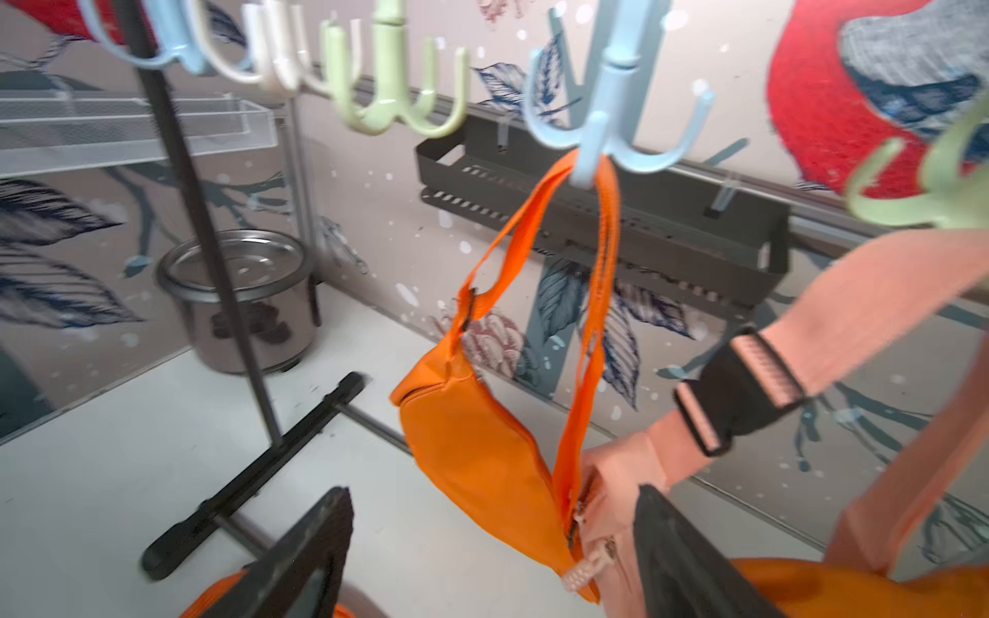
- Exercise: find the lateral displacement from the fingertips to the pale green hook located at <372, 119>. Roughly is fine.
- left 0.06 m
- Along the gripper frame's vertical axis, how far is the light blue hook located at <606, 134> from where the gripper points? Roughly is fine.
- up 0.08 m
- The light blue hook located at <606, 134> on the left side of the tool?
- no
